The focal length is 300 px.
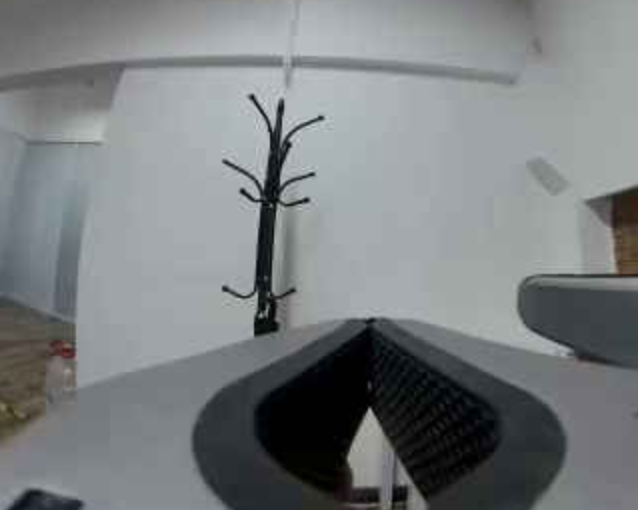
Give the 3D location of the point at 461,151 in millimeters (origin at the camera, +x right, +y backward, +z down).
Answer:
(740, -1388, -518)

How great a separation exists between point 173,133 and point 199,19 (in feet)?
2.631

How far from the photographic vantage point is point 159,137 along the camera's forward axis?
1557 mm

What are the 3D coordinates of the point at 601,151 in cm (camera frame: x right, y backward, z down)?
(131.1, -98.3, -39.9)

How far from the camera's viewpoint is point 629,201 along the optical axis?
1012mm

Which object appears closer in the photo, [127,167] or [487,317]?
[487,317]

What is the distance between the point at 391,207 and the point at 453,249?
0.367 m

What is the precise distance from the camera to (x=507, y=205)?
4.456ft

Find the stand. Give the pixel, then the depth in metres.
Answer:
(269, 223), 1.139 metres

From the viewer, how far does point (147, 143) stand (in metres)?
1.564

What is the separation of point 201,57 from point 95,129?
2.967 m

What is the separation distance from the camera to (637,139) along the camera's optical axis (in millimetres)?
770

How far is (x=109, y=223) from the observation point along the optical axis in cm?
156.5

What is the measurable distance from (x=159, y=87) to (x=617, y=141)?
249.7 cm

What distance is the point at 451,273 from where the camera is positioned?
138.4 cm

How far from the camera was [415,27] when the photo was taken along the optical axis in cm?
135.0
